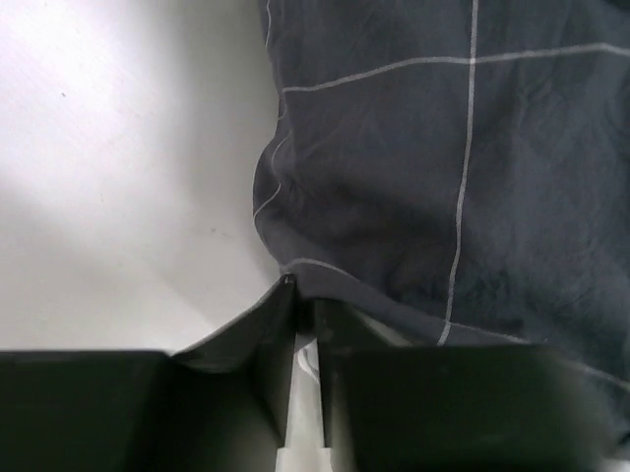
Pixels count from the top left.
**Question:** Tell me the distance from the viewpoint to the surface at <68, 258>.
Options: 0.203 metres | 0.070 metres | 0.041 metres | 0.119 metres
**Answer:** 0.203 metres

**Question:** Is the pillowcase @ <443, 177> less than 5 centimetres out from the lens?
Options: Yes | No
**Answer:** No

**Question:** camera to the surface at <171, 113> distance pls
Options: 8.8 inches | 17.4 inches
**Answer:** 8.8 inches

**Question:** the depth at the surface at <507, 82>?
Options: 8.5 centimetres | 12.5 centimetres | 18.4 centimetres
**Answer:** 12.5 centimetres

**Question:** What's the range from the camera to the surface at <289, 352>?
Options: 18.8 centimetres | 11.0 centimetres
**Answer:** 11.0 centimetres

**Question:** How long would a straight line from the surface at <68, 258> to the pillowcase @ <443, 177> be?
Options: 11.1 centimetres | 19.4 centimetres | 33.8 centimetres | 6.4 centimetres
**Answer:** 19.4 centimetres

